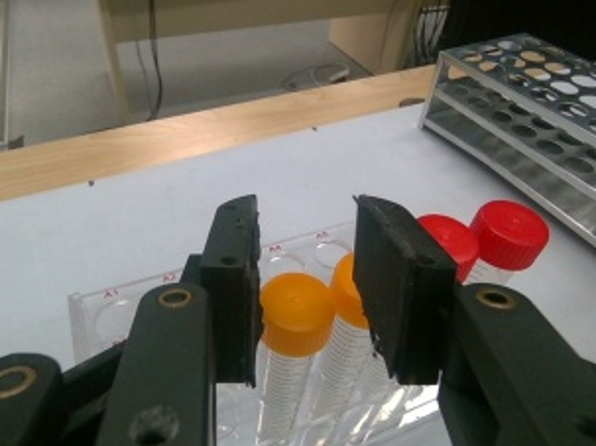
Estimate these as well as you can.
Find the depth of the point at (38,16). (Unit: centimeters) Digits only. 234.7
I'd like the distance from the camera to the point at (543,71). (Unit: centimeters) Digits only. 34.3
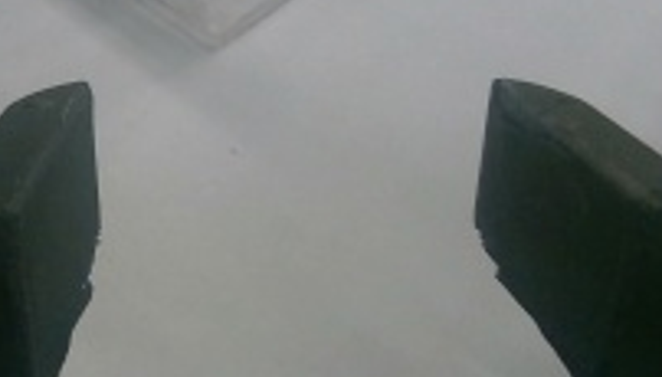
Find the depth of the point at (83,372). (Unit: centimeters) Digits only. 18.4
I'd like the distance from the camera to the point at (463,106). (Unit: centimeters) Digits only. 25.2
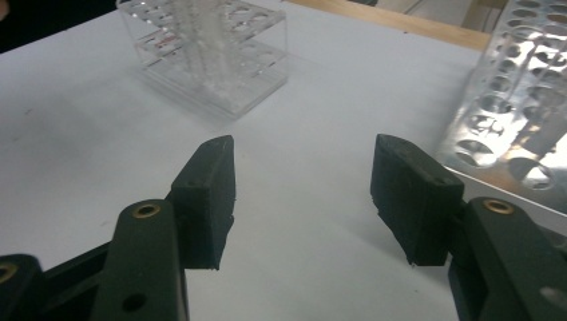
Find the depth of the point at (391,298). (Unit: centimeters) Digits only. 16.9
I'd like the distance from the camera to the point at (508,51). (Unit: centimeters) Digits only. 20.4
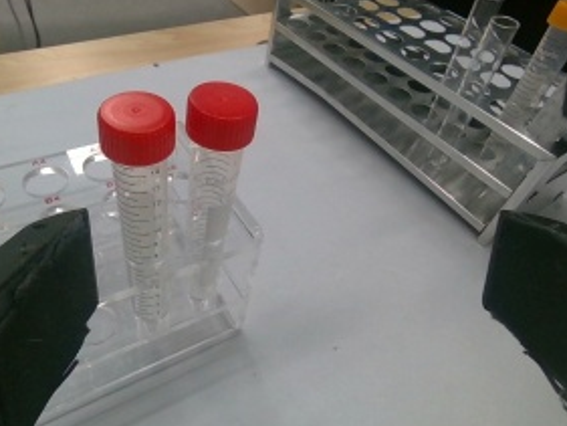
Find the depth of the point at (303,307). (Unit: centimeters) Digits only. 23.3
I'd like the distance from the camera to the point at (517,5). (Unit: centimeters) Digits only. 102.3
